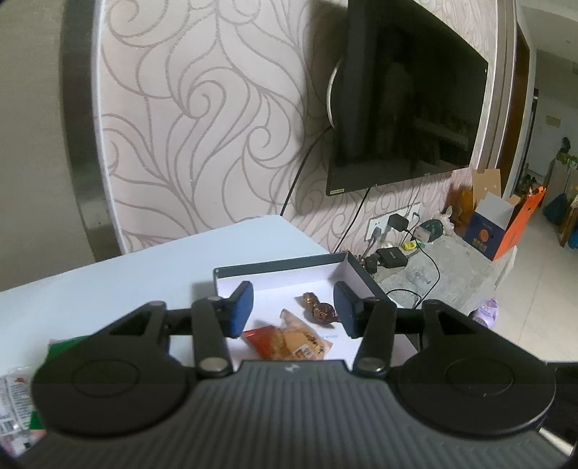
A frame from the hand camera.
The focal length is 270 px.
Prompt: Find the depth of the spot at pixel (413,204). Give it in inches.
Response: From the viewpoint of this photo, the spot at pixel (413,204) is 40.1 inches away.

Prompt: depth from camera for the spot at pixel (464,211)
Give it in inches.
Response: The spot at pixel (464,211) has a depth from the camera of 48.4 inches.

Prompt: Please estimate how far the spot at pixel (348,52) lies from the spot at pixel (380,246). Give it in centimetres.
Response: Taking depth into account, the spot at pixel (348,52) and the spot at pixel (380,246) are 74.2 centimetres apart.

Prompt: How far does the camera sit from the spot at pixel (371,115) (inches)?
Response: Measured from the camera, the spot at pixel (371,115) is 21.9 inches away.

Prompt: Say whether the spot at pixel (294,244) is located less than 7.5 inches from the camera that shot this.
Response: nope

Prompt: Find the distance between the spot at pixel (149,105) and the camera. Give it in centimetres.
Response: The camera sees the spot at pixel (149,105) at a depth of 37.4 centimetres.

